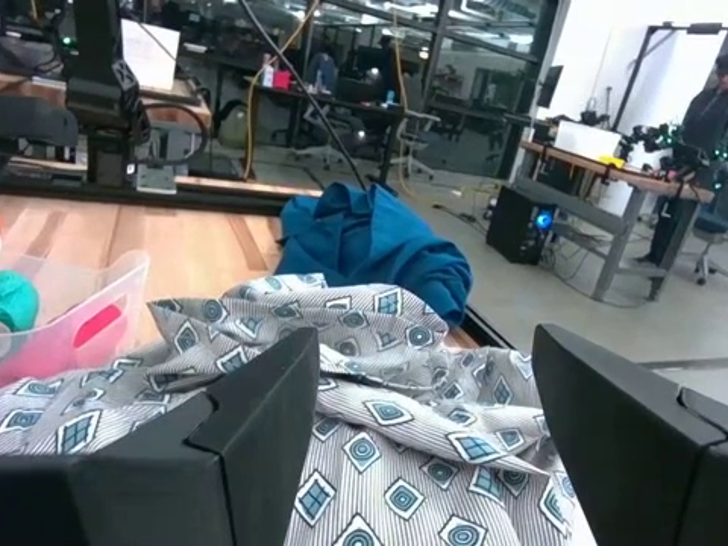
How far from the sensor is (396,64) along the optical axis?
361.5cm

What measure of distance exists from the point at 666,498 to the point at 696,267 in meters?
4.467

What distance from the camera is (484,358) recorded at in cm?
37.3

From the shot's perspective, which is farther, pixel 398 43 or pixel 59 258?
pixel 398 43

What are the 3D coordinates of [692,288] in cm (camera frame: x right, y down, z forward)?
(240.4, 11.6, 344.2)

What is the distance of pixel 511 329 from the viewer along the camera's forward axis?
2.360 metres

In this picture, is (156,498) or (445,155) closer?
(156,498)

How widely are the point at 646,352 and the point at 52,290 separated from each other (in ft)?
8.627

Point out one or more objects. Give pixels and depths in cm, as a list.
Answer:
- grey cloth (366, 410): 28.0 cm

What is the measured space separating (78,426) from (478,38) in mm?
4467

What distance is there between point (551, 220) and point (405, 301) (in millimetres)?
3063

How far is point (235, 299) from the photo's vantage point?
33.8 centimetres

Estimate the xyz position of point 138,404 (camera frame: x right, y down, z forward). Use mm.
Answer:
(-121, 71, 272)

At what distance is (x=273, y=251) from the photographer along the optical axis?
64.4 cm

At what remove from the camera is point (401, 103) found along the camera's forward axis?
359.4 cm

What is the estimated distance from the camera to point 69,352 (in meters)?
0.313

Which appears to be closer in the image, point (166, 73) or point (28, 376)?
point (28, 376)

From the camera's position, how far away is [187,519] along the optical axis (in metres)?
0.050
